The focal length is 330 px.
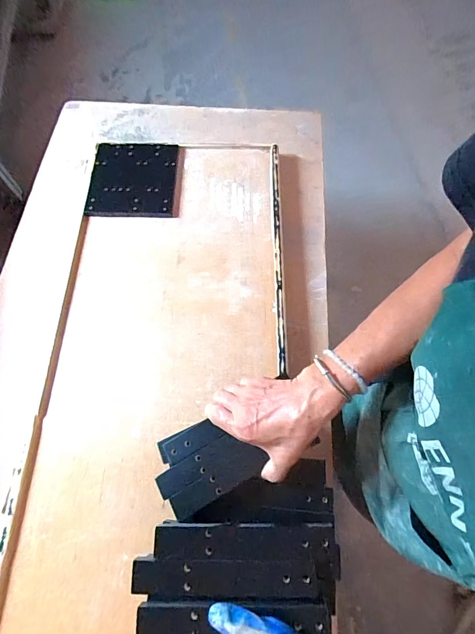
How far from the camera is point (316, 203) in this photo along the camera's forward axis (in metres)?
0.729

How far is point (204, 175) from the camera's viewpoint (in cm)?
73.0

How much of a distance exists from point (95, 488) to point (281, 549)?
30.2 cm

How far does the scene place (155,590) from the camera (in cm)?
33.2

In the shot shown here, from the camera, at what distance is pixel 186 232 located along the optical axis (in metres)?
0.661

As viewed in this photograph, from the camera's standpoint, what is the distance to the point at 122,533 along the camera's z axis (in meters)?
0.472

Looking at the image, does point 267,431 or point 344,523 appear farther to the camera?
point 344,523

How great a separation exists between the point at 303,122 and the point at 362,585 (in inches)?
56.31

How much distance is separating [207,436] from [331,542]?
0.178 meters

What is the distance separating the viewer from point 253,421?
0.371m

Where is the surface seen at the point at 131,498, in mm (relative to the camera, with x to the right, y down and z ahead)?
(-156, 266, 486)

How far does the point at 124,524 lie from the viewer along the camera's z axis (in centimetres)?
47.6

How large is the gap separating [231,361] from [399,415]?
27.0 centimetres

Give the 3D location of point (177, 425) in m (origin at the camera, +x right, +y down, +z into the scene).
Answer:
(-0.094, 0.171, 0.526)

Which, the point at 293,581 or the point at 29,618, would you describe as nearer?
the point at 293,581

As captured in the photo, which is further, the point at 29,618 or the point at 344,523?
the point at 344,523

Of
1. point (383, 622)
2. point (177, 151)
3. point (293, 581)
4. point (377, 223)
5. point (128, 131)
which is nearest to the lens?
point (293, 581)

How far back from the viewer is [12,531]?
1.531 ft

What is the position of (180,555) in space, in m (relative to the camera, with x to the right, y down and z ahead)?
(-0.058, 0.244, 0.341)

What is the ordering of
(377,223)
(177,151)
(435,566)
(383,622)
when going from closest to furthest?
(435,566), (177,151), (383,622), (377,223)

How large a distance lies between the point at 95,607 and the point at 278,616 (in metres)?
0.285

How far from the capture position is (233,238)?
65.6cm

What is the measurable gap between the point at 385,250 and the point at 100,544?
147.3 centimetres
